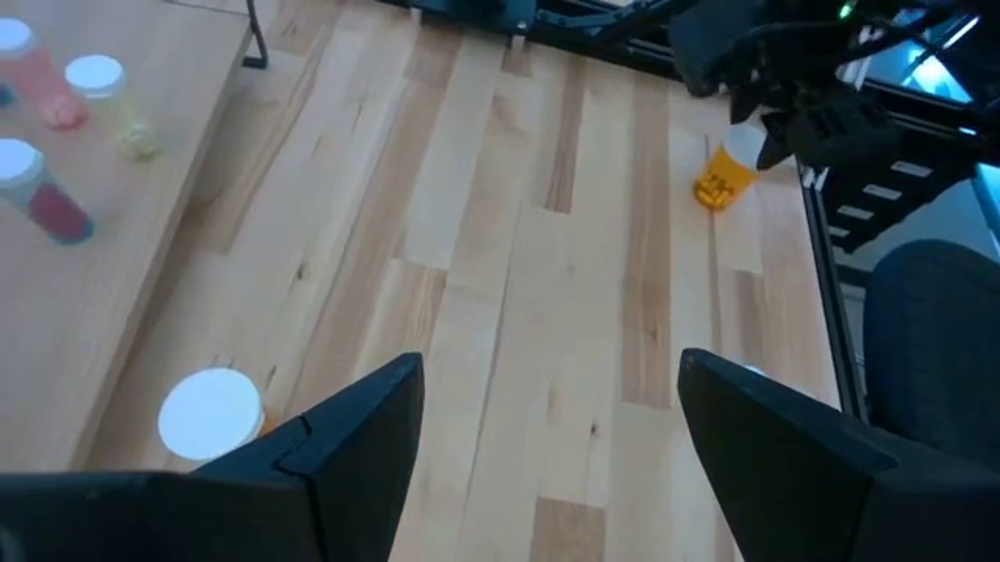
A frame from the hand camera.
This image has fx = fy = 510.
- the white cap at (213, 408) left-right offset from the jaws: Left 6.1 inches.
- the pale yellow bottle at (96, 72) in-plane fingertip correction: Left 9.4 inches / up 2.8 inches.
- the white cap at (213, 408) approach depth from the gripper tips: 4.5 inches.
